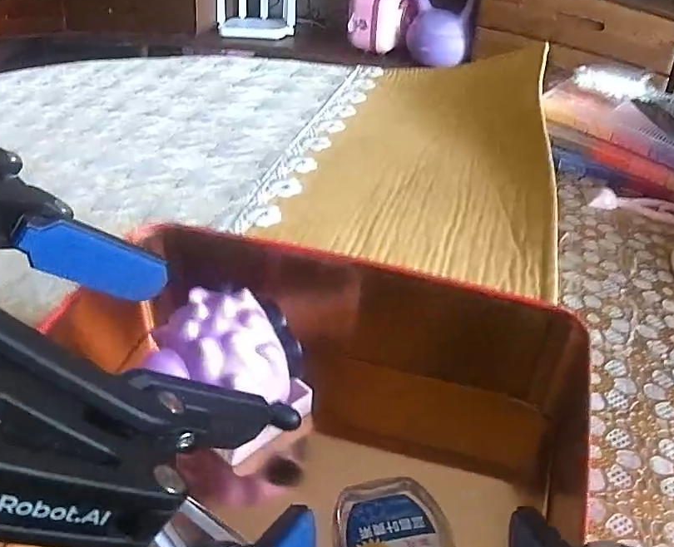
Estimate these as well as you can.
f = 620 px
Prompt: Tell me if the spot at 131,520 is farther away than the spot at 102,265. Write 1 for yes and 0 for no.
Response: 0

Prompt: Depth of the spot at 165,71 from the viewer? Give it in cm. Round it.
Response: Roughly 59cm from the viewpoint.

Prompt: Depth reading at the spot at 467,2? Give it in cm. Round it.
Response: Somewhere near 149cm.

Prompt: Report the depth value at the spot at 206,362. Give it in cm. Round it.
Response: Its depth is about 20cm.

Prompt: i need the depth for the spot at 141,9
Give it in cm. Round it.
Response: I'd say 181cm.

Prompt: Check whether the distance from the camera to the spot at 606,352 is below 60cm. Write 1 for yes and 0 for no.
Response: 1

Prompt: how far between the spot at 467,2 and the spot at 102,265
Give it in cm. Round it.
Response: About 153cm apart.

